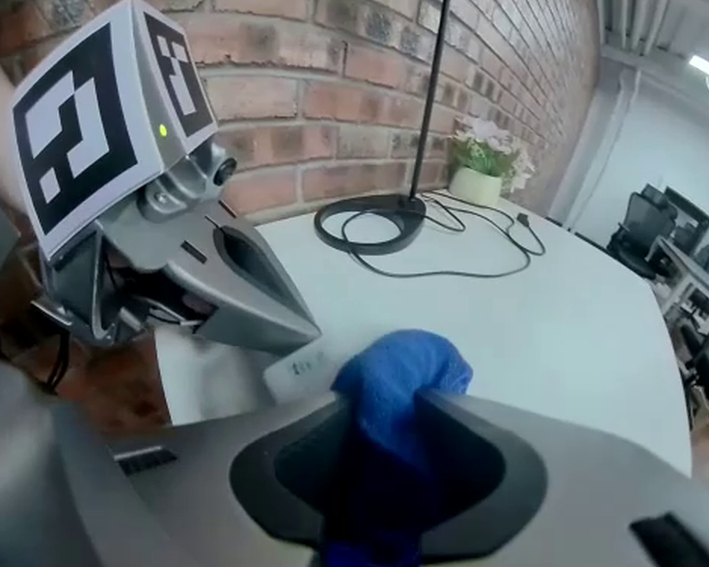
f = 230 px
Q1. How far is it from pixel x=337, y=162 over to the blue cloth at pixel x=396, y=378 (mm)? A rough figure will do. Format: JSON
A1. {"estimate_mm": 335}

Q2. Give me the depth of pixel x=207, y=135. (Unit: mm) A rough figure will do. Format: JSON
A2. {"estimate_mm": 90}

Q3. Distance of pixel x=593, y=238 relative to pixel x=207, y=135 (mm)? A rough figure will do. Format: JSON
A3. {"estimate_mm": 3905}

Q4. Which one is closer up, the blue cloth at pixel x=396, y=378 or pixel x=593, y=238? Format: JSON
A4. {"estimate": "blue cloth at pixel x=396, y=378"}

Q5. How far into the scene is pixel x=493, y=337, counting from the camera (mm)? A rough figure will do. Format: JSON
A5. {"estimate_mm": 188}

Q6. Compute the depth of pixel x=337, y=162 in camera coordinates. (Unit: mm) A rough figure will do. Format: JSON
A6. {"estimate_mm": 333}

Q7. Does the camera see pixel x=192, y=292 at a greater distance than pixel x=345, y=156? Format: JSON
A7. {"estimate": false}

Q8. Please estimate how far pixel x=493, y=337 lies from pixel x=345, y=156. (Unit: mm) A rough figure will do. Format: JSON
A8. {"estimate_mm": 328}

